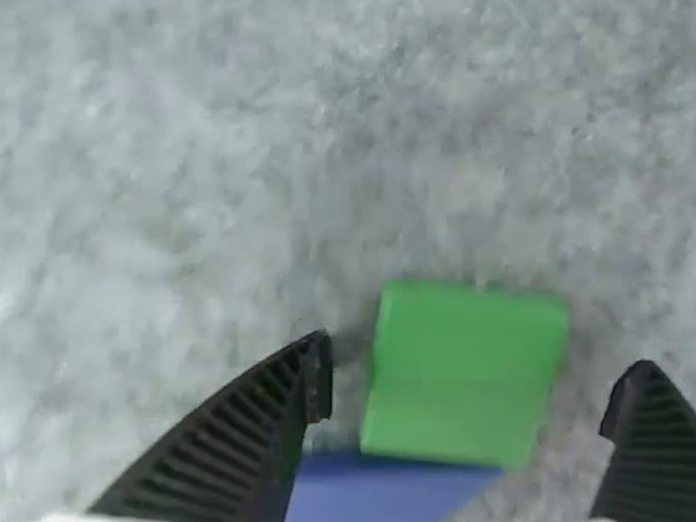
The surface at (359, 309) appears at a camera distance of twelve centimetres.
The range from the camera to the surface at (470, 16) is ten centimetres.
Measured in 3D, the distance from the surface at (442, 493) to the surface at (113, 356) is eight centimetres.
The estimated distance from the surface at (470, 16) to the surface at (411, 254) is five centimetres.
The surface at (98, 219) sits eleven centimetres from the camera.
